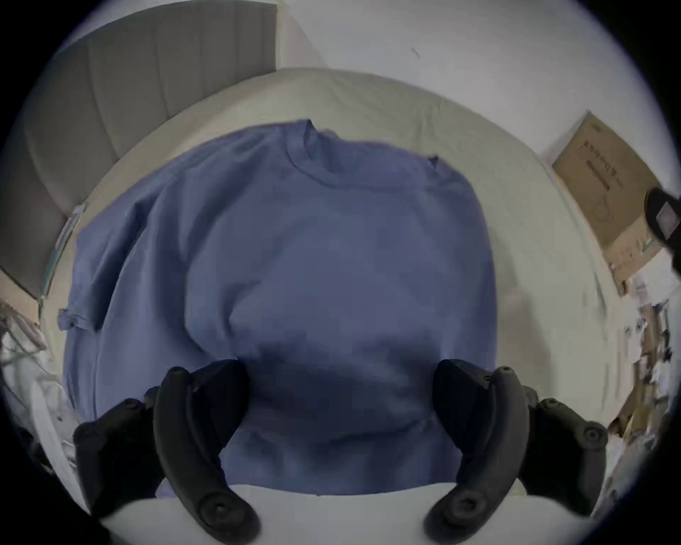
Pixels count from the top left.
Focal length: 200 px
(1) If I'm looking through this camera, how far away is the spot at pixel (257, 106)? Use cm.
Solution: 21.3
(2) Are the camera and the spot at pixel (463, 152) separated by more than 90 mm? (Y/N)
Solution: Y
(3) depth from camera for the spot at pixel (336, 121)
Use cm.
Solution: 20.3
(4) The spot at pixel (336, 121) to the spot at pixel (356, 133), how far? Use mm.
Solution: 39
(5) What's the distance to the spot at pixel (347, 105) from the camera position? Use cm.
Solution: 23.7
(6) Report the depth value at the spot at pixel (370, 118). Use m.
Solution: 0.222
